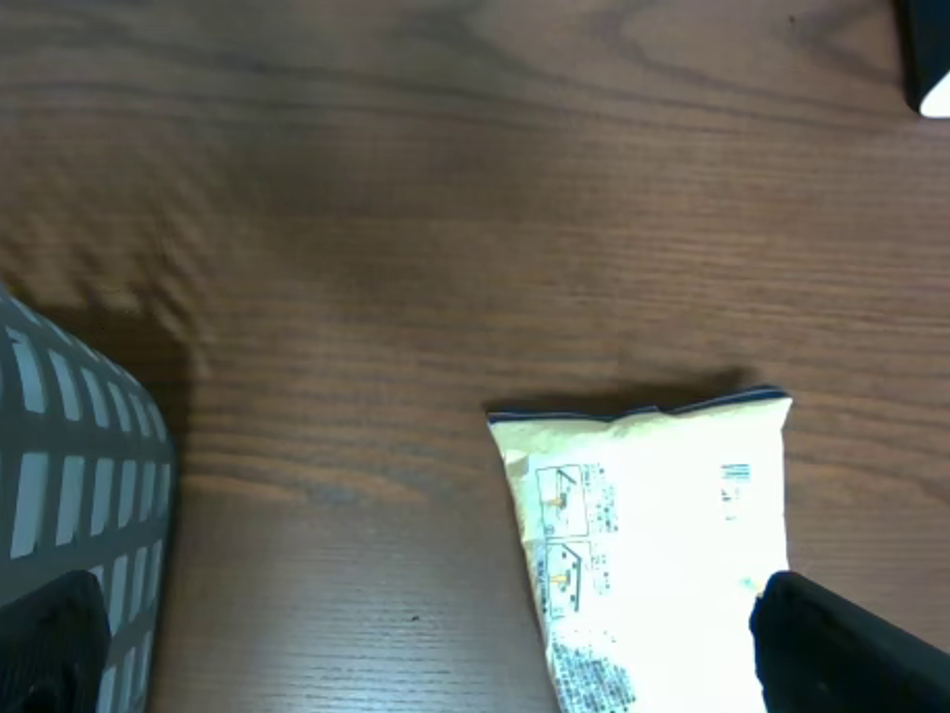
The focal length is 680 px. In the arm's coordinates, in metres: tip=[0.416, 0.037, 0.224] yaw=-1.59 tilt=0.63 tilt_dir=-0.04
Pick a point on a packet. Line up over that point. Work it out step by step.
Packet: at (648, 488)
Spot straight below the gripper: (413, 526)
Offset right in the image ≈ 0.100 m
Offset up in the image ≈ 0.019 m
Image right, in the arm's axes = (cos(yaw), sin(yaw)) = (cos(-1.59), sin(-1.59)) = (-0.019, -1.000)
Image up, in the arm's axes = (-sin(yaw), cos(yaw)) = (1.000, -0.019)
Move = offset right × image right + offset up × image up = 0.100 × (-0.019, -1.000) + 0.019 × (1.000, -0.019) = (0.017, -0.100) m
Goal = tip + move = (0.416, 0.037) + (0.017, -0.100) = (0.433, -0.063) m
Distance to move = √(0.017² + (-0.100)²) = 0.101 m
Lined up to begin with (within 0.02 m)? 0.101 ≥ 0.02, so no
